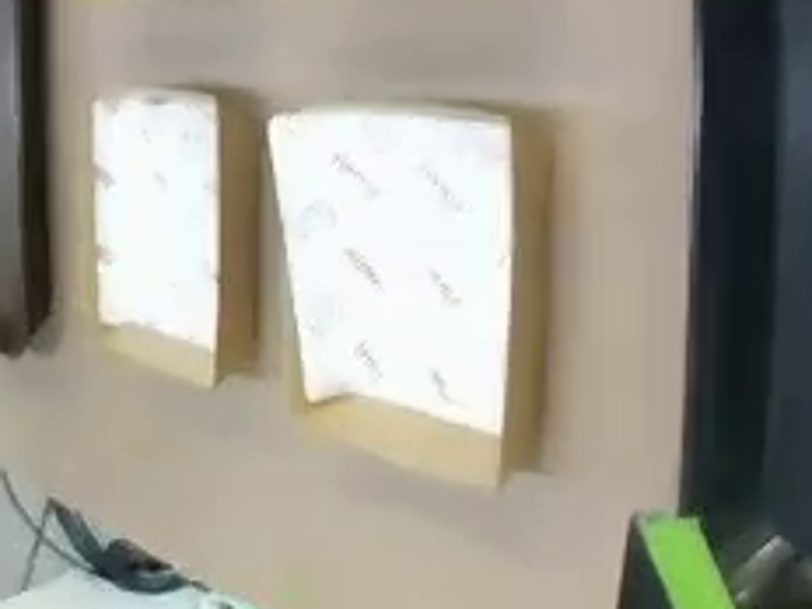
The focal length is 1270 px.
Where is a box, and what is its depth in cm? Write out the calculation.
Pixel: (411, 208)
Endpoints: (402, 465), (412, 111)
Size in pixels = sqrt((412 - 402)^2 + (465 - 111)^2) = 354 px
Physical size: about 14.8 cm
Depth = focal length * physical size / size in pixels = 1270 * 14.8 / 354 = 53.1 cm
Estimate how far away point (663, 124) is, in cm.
43.5
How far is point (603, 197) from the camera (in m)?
0.458
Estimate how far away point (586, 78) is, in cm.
46.0
